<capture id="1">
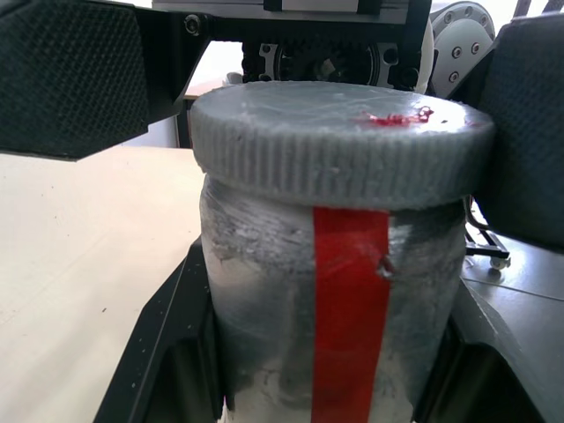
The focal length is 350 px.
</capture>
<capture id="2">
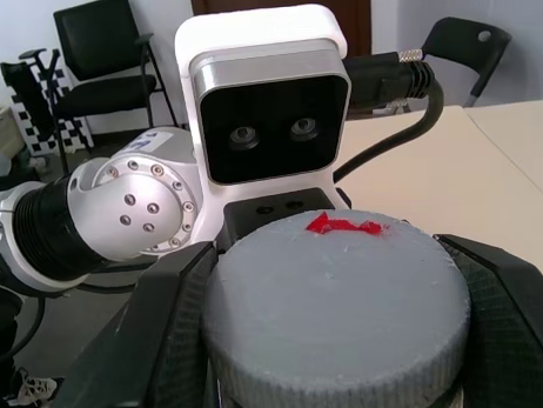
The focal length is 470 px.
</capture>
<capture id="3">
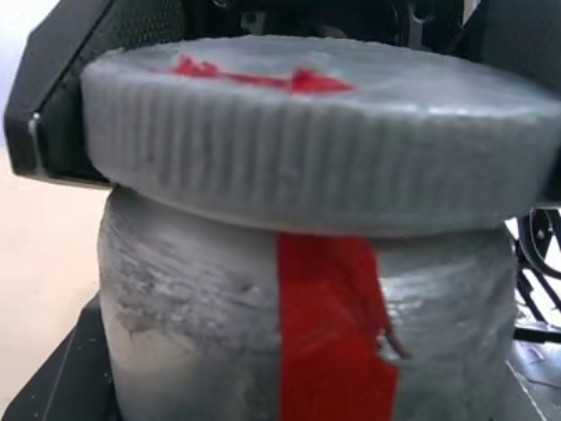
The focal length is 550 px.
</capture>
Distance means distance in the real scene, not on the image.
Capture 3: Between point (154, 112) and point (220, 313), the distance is 22 mm.
